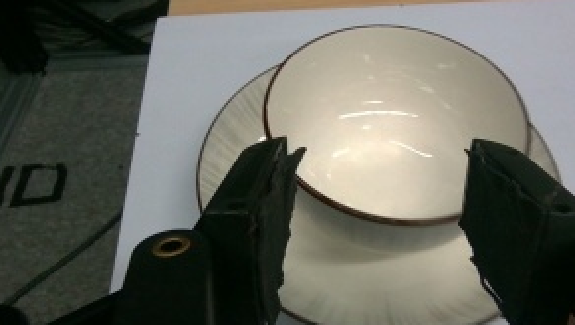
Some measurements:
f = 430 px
| glossy cream ceramic bowl pixel | [395, 119] |
